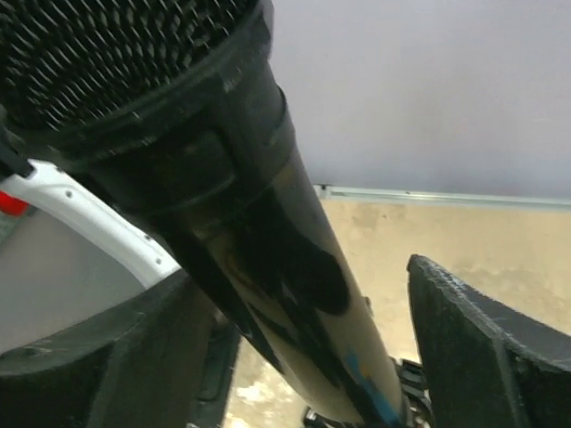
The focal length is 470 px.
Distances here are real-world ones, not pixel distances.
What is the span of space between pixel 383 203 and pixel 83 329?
677mm

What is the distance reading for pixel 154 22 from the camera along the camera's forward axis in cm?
6.5

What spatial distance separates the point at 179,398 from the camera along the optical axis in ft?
0.371

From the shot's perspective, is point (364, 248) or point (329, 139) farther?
point (329, 139)

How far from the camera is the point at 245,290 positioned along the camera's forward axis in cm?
10.5

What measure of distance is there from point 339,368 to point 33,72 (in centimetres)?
10.5

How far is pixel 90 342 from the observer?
0.268ft

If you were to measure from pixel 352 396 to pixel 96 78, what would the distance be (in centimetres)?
11.8

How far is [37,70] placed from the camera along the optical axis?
0.067 m

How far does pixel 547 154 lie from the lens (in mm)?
680

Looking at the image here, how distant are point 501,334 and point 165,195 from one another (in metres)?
0.064

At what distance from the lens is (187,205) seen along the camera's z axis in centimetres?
8.3

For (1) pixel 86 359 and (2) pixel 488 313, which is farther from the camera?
(2) pixel 488 313

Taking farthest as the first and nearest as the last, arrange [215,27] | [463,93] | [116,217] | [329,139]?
[329,139], [463,93], [116,217], [215,27]

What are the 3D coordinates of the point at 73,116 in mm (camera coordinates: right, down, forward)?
(-31, -14, 70)

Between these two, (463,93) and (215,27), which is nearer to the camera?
(215,27)

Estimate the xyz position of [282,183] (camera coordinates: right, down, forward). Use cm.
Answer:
(0.0, -0.6, 8.9)

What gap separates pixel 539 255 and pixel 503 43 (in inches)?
11.72

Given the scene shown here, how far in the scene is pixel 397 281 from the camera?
0.653m

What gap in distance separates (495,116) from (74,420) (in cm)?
68.6

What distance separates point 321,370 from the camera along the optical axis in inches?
5.16

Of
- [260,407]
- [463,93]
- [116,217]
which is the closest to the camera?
[116,217]

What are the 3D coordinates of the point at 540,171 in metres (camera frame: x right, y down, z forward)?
(0.398, -0.066, 0.709)
